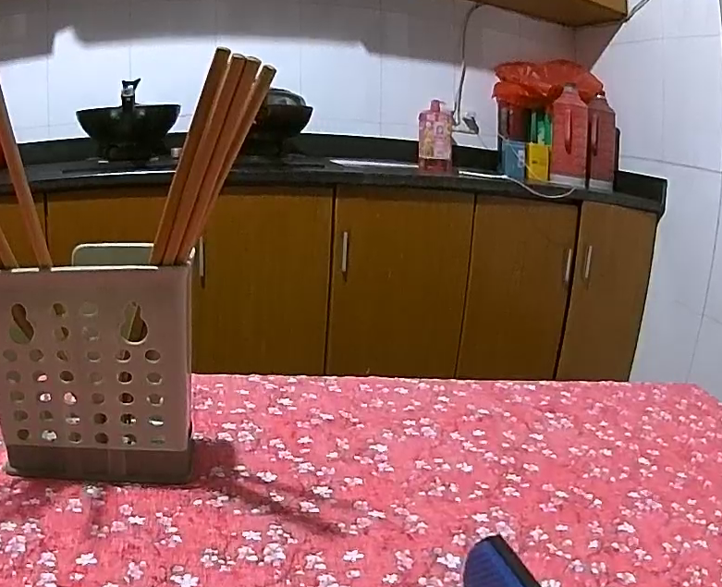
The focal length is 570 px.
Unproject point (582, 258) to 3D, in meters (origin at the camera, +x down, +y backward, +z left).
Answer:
(-0.133, -1.775, -0.732)

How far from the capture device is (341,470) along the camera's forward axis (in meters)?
0.382

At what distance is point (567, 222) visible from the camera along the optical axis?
5.686ft

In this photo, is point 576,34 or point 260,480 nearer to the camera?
point 260,480

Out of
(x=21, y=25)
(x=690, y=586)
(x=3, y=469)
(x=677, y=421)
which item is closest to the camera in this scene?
(x=690, y=586)

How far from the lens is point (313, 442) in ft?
1.363

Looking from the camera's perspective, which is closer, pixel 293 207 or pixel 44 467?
pixel 44 467

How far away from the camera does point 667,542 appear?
12.82 inches

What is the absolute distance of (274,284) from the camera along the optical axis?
1.539 meters

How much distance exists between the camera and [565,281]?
5.856ft

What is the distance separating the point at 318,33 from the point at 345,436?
1.852 m

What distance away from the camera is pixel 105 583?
0.239 meters

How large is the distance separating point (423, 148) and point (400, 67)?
12.72 inches

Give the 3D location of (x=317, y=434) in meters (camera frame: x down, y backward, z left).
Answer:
(0.108, -0.427, 0.032)

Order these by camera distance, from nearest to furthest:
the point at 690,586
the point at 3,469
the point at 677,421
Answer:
the point at 690,586 < the point at 3,469 < the point at 677,421

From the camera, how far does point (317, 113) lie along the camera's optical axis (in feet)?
6.601

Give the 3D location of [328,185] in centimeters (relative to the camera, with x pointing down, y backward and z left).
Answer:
(-28.9, -151.2, 7.9)

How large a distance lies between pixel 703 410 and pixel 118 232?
1.341 metres

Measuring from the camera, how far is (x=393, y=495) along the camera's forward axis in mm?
358

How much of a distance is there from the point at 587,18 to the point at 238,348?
189.2 centimetres

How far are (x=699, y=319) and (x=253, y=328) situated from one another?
143.3cm

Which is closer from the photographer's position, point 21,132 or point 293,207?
point 293,207

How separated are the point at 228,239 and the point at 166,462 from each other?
3.886 ft
